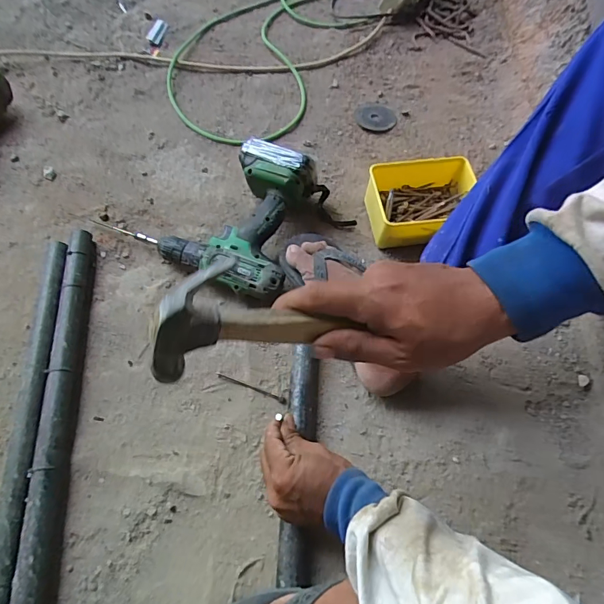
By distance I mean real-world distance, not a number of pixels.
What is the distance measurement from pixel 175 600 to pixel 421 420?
0.342 m

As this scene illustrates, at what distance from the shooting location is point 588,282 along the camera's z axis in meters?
0.264

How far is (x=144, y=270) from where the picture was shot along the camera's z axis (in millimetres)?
640

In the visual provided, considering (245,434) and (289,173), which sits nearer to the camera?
(245,434)

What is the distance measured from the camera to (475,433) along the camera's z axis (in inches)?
21.03

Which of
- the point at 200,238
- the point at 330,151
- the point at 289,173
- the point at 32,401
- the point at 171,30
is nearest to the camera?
the point at 32,401

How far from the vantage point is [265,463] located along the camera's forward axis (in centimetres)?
43.7

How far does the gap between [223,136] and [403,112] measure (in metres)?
0.335

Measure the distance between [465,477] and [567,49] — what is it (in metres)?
0.688

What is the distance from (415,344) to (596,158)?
24.1cm

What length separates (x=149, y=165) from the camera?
73.3cm

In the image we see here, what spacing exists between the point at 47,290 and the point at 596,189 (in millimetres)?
634

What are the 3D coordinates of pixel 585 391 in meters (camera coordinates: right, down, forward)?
(0.365, 0.115, 0.545)

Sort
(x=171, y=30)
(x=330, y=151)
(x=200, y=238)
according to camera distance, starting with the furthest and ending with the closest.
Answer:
(x=171, y=30) > (x=330, y=151) > (x=200, y=238)

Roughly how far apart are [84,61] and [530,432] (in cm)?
102.0

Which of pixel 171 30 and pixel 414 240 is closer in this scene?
pixel 414 240

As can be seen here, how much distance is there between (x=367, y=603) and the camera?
329 millimetres

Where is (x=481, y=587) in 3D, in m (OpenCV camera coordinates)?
(0.111, 0.177, 0.262)

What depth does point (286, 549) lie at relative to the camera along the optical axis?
44.7 cm

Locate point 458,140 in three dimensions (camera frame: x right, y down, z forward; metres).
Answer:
(0.278, -0.288, 0.753)

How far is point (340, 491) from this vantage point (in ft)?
1.308

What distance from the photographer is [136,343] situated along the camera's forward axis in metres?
0.582

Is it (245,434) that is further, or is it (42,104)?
(42,104)
